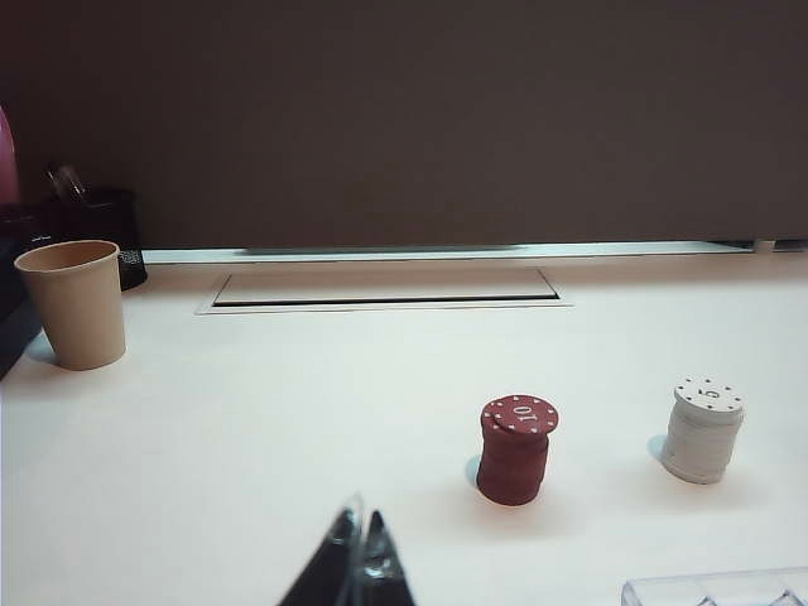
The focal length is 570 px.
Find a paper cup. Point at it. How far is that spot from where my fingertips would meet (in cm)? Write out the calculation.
Where the fingertips would meet: pixel (358, 534), depth ≈ 9.5 cm
Paper cup: pixel (75, 304), depth ≈ 46.0 cm
Forward = object depth - fingertip depth = 46.0 - 9.5 = 36.5 cm
Right of the fingertips ≈ -26.2 cm
Down from the fingertips ≈ -3.8 cm
Distance = sqrt(forward^2 + right^2 + down^2) = sqrt(36.5^2 + (-26.2)^2 + (-3.8)^2) = 45.1 cm
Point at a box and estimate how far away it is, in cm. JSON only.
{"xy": [720, 588], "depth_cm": 29.0}
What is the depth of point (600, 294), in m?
0.638
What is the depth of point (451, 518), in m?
0.335
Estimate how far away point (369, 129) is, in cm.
65.6
